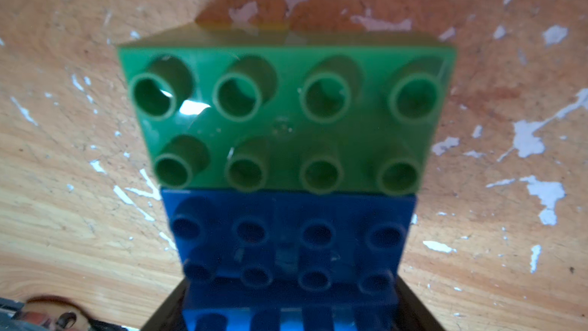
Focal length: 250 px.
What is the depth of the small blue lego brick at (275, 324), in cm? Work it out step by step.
Actual size ≈ 5.9 cm
Edges: (186, 324), (390, 324)
Size in pixels = 390 − 186 = 204 px
Distance = focal length × actual size ÷ size in pixels = 250 × 5.9 ÷ 204 = 7.2 cm
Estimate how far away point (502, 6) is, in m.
0.08
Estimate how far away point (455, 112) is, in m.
0.09
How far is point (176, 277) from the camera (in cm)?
14.3
